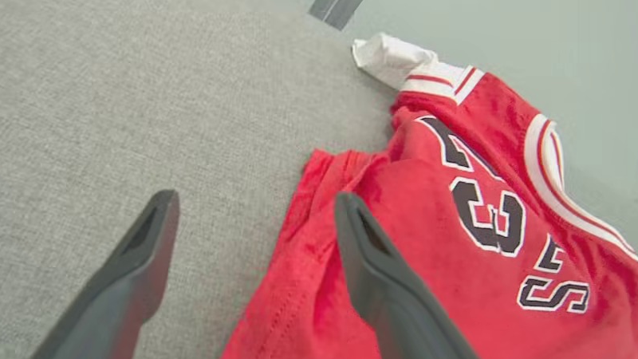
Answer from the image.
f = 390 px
Looking at this photo, is the spot at pixel (496, 310) farther from the camera than the spot at pixel (373, 97)? Return a boolean. false
